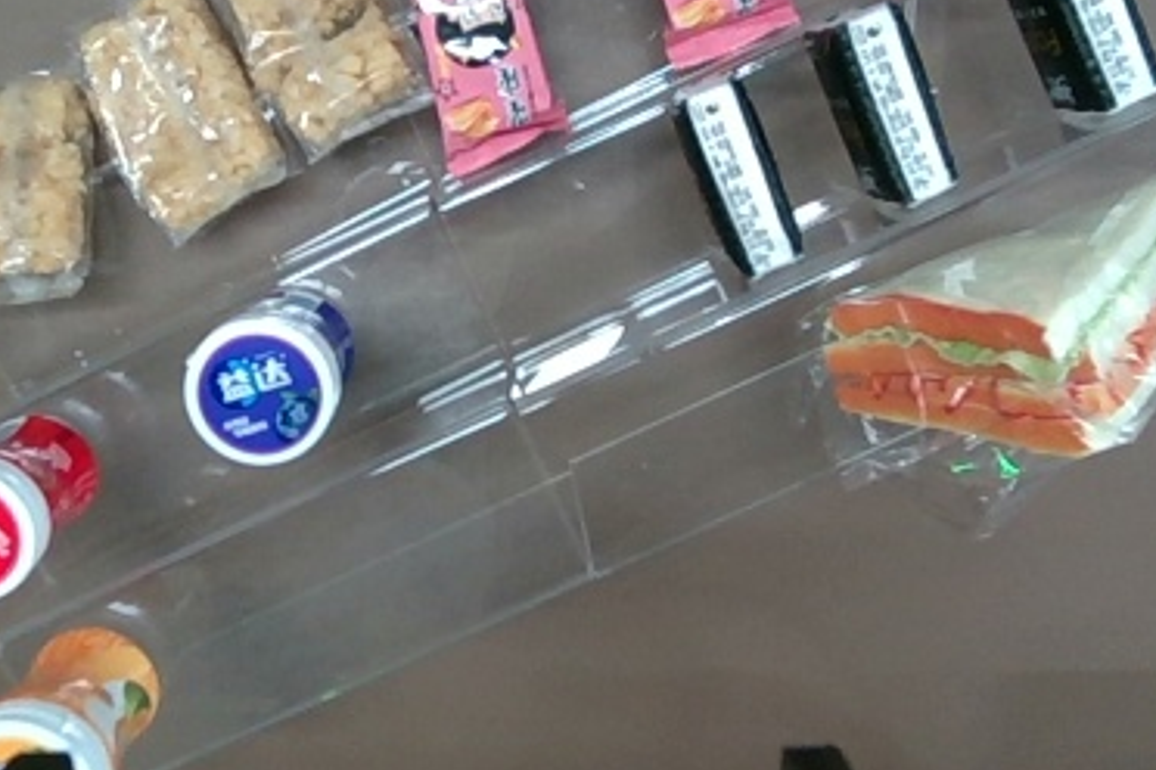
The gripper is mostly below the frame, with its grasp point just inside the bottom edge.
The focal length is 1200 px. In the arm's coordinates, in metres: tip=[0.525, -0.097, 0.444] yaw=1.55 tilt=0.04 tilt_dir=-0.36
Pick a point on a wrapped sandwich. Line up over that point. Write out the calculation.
Wrapped sandwich: pixel (1023, 324)
Where the gripper would land: (513, 305)
Gap right in the image ~ 0.157 m
Gap up in the image ~ 0.023 m
Image right, in the arm's axes = (cos(yaw), sin(yaw)) = (cos(1.55), sin(1.55)) = (0.021, 1.000)
Image up, in the arm's axes = (-sin(yaw), cos(yaw)) = (-1.000, 0.021)
Move = gap right * image right + gap up * image up = 0.157 * (0.021, 1.000) + 0.023 * (-1.000, 0.021) = (-0.020, 0.157) m
Target = tip + move = (0.525, -0.097) + (-0.020, 0.157) = (0.505, 0.060) m
Distance to move = sqrt((-0.020)**2 + 0.157**2) = 0.158 m
Lined up to begin with (within 0.02 m)? 0.158 >= 0.02, so no
